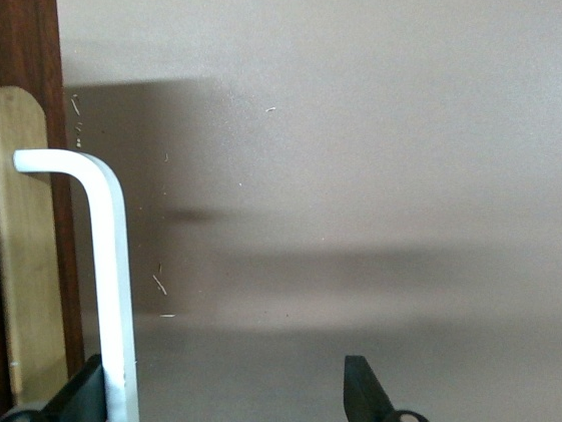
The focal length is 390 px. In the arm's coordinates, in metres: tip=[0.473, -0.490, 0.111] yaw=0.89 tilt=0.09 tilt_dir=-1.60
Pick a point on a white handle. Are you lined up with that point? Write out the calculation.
White handle: pixel (99, 180)
Spot straight below the gripper: (253, 280)
Offset right in the image ≈ -0.039 m
Offset up in the image ≈ 0.079 m
Image right, in the arm's axes = (cos(yaw), sin(yaw)) = (cos(0.89), sin(0.89)) = (0.629, 0.777)
Image up, in the arm's axes = (-sin(yaw), cos(yaw)) = (-0.777, 0.629)
Move = offset right × image right + offset up × image up = -0.039 × (0.629, 0.777) + 0.079 × (-0.777, 0.629) = (-0.086, 0.019) m
New position = tip + move = (0.473, -0.490) + (-0.086, 0.019) = (0.387, -0.471) m
Distance to move = √((-0.086)² + 0.019²) = 0.088 m
Lined up (within 0.02 m)? 0.088 ≥ 0.02, so no
